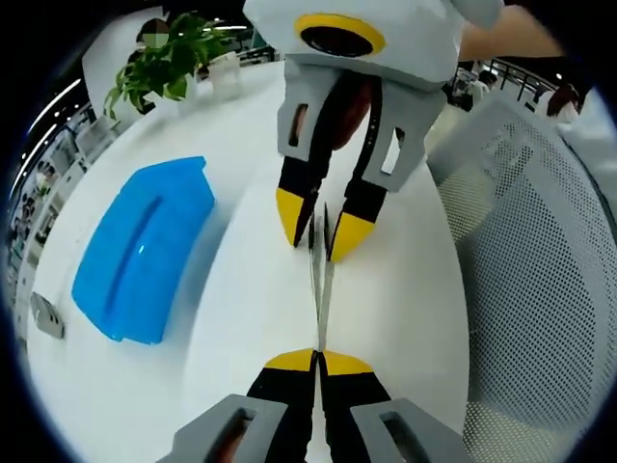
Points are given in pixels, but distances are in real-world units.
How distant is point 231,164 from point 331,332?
0.226 metres

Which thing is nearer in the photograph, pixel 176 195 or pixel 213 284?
pixel 213 284

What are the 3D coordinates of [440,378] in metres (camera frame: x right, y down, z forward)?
(0.088, 0.094, 0.109)

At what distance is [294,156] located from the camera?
11.0 centimetres

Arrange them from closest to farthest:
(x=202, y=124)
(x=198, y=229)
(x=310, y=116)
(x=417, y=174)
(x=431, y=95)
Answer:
(x=431, y=95) < (x=310, y=116) < (x=198, y=229) < (x=417, y=174) < (x=202, y=124)

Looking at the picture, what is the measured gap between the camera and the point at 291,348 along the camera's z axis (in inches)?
4.87

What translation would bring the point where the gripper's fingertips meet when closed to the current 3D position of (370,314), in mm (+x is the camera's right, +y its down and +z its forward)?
(32, -13, 21)

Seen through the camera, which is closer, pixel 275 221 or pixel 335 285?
pixel 335 285

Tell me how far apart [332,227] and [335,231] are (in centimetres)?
4.6

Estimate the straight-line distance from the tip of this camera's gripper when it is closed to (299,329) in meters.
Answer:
0.024

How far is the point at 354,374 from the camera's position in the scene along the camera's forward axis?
7.8cm

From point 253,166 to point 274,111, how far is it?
0.637ft

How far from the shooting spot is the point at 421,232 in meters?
0.174

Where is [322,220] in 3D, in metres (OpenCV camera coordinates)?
(0.002, -0.027, 0.179)

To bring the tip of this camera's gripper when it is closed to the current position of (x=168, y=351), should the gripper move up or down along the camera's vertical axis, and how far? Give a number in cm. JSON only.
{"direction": "down", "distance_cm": 2.2}

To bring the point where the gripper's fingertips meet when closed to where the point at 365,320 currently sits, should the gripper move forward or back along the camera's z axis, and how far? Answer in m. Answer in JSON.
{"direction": "forward", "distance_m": 0.019}

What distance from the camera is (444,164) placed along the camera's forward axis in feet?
0.727

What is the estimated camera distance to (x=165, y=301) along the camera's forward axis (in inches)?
4.89

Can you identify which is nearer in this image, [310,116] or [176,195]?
[310,116]

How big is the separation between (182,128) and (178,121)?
0.336 ft

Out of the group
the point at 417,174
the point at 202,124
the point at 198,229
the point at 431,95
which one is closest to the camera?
the point at 431,95

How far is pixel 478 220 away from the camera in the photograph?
0.178 m

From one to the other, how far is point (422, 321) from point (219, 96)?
0.663 metres

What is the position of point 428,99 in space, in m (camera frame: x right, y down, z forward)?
(0.051, -0.071, 0.066)

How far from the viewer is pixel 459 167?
20.3cm

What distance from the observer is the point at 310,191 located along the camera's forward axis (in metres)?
0.122

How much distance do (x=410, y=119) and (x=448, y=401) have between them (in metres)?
0.186
